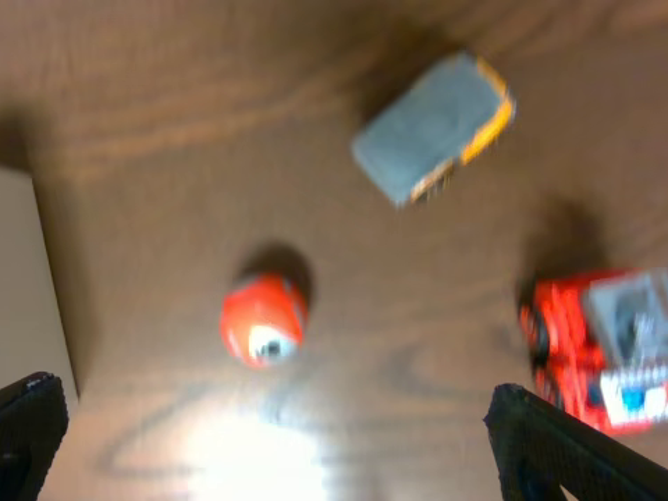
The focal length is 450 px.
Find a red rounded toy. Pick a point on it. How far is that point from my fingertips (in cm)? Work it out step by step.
Where the fingertips would meet: at (271, 414), depth ≈ 9.5 cm
Red rounded toy: at (263, 311), depth ≈ 28.3 cm
Forward = object depth − fingertip depth = 28.3 − 9.5 = 18.8 cm
Right of the fingertips ≈ -0.5 cm
Down from the fingertips ≈ 0.4 cm
Total distance = √(forward² + right² + down²) = √(18.8² + (-0.5)² + 0.4²) = 18.8 cm
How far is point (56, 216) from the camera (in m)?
0.363
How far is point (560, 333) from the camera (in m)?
0.267
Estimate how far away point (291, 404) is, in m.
0.332
